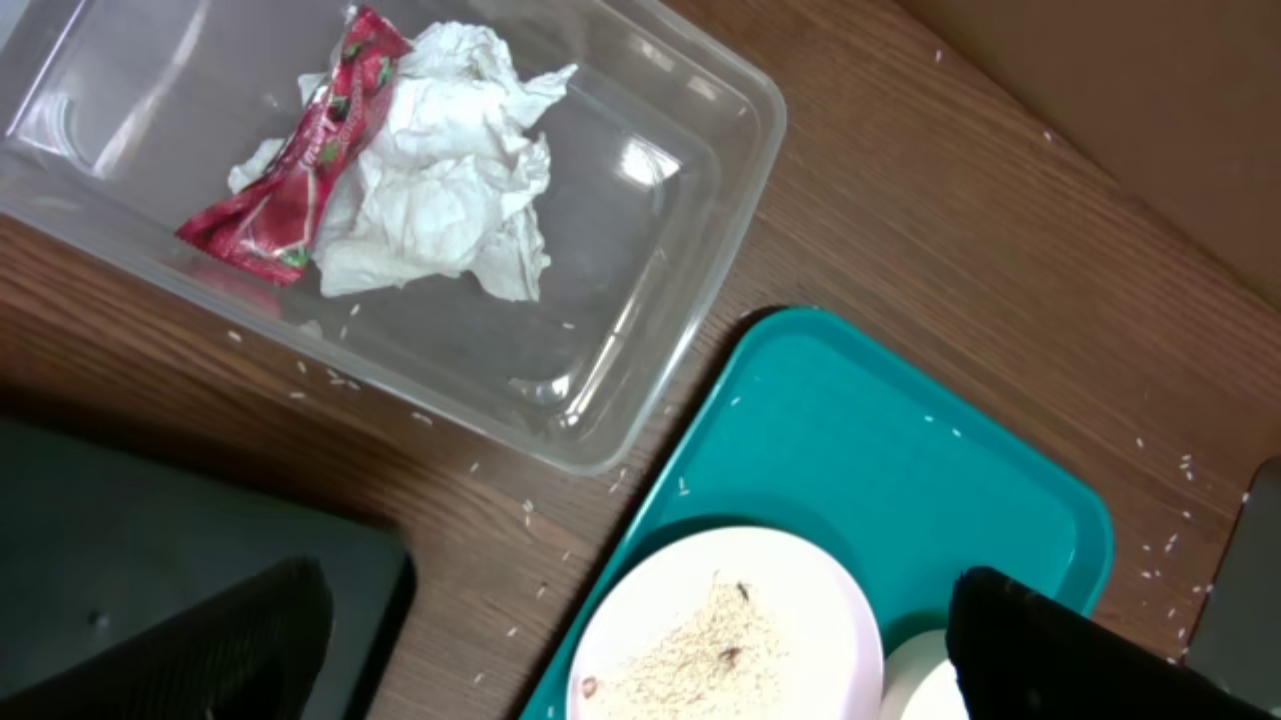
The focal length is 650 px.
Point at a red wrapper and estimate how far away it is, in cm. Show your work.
Location: (255, 231)
Opposite edges: (230, 263), (409, 45)
Size in the image = √((409 - 230)² + (263 - 45)²) = 282 px
Real size ≈ 12.9 cm
Depth = focal length · real size / size in the image = 650 · 12.9 / 282 = 29.7 cm
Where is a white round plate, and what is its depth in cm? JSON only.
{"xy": [807, 593], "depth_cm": 38.4}
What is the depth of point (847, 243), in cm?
39.8
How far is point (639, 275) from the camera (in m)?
0.36
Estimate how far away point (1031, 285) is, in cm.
42.9
